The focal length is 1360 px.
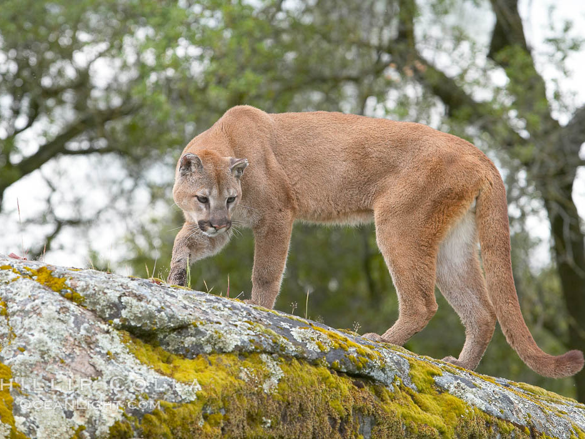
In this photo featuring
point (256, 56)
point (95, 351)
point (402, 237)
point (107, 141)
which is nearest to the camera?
point (95, 351)

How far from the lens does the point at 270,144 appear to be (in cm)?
1378

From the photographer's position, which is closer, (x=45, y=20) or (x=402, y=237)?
(x=402, y=237)

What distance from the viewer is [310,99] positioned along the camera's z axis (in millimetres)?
29567

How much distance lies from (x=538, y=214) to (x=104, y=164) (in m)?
14.4

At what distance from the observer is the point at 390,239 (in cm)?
1202

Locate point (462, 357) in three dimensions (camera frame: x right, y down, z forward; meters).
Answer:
(1.49, 1.21, 11.92)

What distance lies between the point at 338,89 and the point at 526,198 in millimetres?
6696

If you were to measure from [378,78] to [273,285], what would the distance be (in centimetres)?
1568

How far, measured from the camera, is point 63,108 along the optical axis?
109ft

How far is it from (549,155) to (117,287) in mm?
18617

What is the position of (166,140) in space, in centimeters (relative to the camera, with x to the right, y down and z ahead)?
(-245, -153, 2631)

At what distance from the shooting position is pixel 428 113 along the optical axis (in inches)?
954

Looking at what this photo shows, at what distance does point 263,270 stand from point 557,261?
1446 cm

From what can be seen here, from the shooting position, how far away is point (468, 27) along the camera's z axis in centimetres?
2891

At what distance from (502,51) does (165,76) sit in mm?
6424

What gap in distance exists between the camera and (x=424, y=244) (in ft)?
39.1

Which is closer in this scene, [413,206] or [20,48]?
[413,206]

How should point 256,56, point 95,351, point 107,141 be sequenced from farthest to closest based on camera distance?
point 107,141 > point 256,56 > point 95,351

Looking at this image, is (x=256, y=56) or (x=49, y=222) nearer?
(x=256, y=56)

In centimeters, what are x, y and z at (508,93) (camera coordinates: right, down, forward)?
(390, -227, 2452)

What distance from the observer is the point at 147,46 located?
22.6 meters

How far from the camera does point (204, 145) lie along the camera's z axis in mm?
13797
